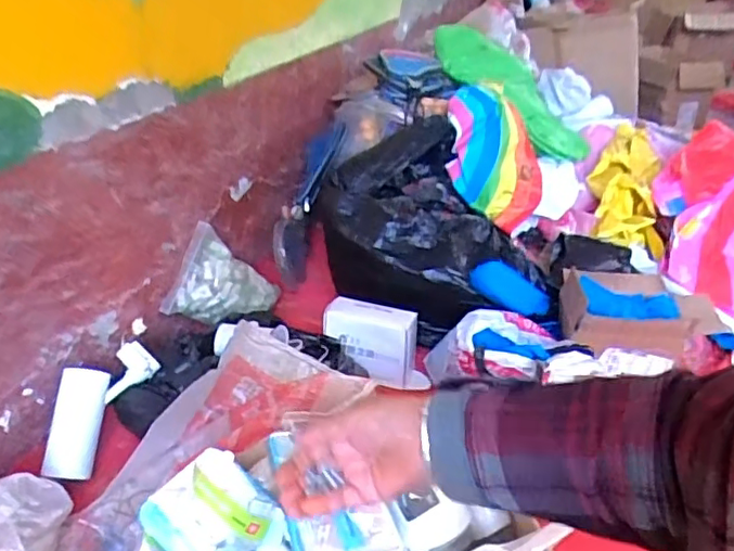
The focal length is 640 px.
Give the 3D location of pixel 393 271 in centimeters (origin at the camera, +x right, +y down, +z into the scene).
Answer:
(5.6, -0.8, 137.9)

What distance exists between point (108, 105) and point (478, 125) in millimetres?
893

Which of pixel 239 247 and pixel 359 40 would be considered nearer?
pixel 239 247

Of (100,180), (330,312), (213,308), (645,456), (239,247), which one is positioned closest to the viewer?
(645,456)

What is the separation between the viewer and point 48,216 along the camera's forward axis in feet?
3.49

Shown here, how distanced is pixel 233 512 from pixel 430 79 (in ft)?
4.72

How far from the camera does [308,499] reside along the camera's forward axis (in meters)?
0.48

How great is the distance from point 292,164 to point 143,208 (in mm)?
634

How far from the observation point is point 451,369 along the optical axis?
115.8 centimetres

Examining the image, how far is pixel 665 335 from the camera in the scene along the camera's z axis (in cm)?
119.9

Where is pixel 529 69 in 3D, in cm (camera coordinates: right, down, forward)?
(50.9, -64.4, 201.3)

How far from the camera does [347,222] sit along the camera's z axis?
4.608 feet

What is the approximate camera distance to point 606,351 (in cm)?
125.9

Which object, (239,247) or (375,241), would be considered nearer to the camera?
(375,241)

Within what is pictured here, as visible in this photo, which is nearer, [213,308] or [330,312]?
[330,312]

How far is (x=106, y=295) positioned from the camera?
1215 millimetres

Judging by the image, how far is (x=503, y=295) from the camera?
4.396 feet

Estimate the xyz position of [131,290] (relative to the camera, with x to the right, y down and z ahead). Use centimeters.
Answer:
(-48.1, 3.0, 128.8)

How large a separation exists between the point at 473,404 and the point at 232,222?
125.1 centimetres

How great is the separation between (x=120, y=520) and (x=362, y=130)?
3.893ft

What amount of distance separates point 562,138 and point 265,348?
1.13m

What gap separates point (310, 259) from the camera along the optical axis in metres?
1.72

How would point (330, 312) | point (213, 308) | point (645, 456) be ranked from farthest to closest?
point (213, 308), point (330, 312), point (645, 456)
